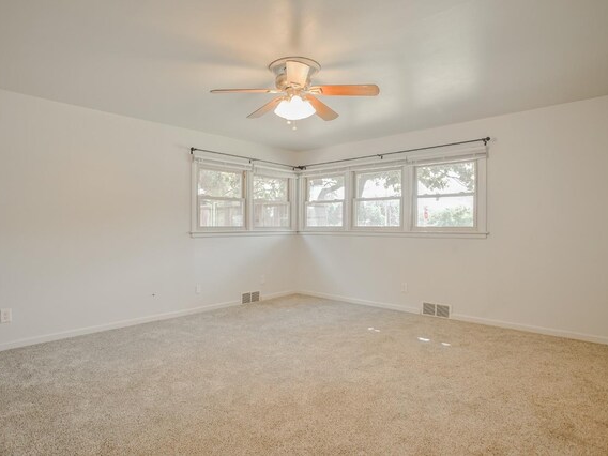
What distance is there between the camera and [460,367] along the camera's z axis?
2901 mm

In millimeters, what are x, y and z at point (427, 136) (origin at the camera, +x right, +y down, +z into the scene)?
(1592, -1181, 4651)

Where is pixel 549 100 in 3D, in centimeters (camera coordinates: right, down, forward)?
(243, -127, 359)

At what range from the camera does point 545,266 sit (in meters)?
3.84

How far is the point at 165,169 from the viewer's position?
443 cm

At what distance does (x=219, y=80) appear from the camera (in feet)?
9.93

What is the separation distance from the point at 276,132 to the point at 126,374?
335 centimetres

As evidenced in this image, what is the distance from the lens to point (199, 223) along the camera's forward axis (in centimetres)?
479

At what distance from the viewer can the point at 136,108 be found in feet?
12.4

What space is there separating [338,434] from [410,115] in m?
3.35

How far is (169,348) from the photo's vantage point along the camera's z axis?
3.31 m

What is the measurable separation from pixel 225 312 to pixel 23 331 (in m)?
2.14

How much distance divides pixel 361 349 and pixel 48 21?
133 inches

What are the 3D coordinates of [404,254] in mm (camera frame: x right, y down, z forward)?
(1352, 354, 4873)

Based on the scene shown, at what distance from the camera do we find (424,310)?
4654mm

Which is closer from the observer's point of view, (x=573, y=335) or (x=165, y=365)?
(x=165, y=365)

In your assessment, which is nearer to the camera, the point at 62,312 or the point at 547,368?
the point at 547,368

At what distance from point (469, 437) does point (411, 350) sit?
1.36m

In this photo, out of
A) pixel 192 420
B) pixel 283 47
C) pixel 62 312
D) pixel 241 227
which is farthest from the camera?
pixel 241 227

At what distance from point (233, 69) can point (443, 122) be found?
8.98 ft

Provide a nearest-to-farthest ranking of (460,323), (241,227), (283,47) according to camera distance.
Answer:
(283,47) → (460,323) → (241,227)

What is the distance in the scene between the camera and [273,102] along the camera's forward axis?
2.91m

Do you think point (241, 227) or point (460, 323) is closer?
point (460, 323)
